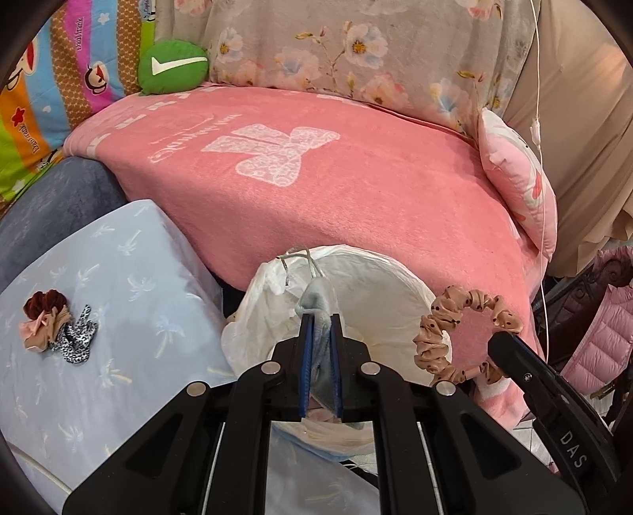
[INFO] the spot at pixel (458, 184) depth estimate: 46.9 cm
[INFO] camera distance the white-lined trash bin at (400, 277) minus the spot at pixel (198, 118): -20.6 cm
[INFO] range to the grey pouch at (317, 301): 13.9 cm
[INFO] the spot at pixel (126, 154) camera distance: 39.4 cm
